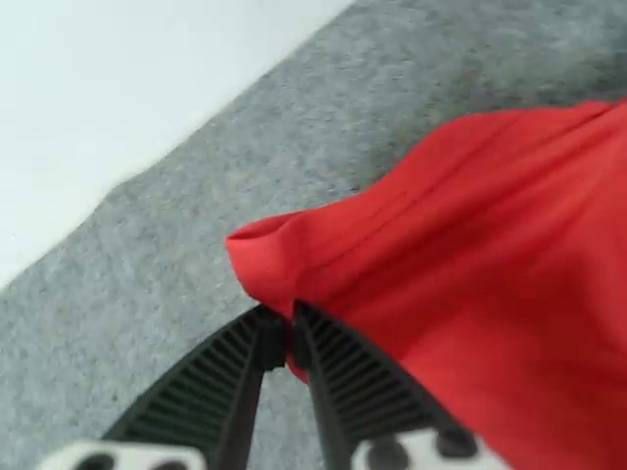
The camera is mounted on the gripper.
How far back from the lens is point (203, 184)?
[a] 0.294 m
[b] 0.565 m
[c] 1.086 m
[a]
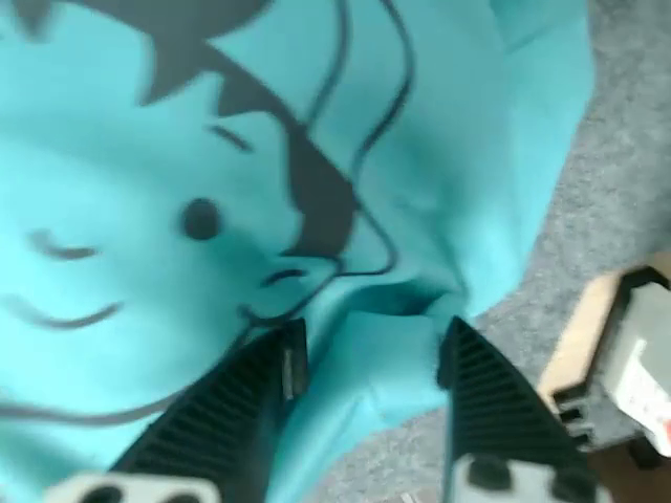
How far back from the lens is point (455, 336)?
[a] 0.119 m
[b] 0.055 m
[a]
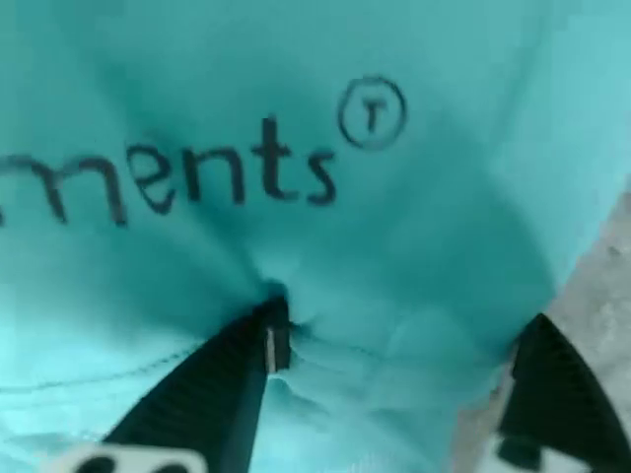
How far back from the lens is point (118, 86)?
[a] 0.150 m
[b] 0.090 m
[b]
